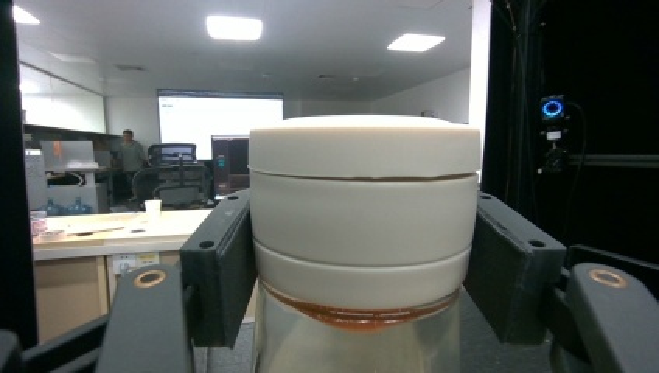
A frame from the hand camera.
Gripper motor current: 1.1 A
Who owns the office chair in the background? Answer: I can't tell from the photo who owns the chair.
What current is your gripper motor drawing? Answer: My gripper motor is drawing 1.1 A.
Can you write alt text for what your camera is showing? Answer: A robot gripper holds a clear container with a pale lid in an office-like room with desks and ceiling lights.
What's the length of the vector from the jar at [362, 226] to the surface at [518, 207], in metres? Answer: ~1.24 meters
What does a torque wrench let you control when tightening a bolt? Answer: How much torque is applied
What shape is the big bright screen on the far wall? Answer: A wide rectangle
